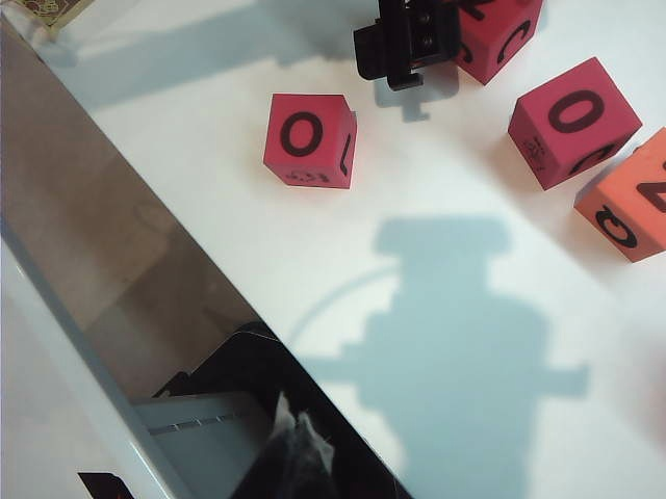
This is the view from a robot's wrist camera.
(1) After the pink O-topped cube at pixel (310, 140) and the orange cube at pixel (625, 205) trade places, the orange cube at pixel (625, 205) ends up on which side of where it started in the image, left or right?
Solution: left
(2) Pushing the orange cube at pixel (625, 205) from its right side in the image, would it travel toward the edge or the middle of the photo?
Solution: the middle
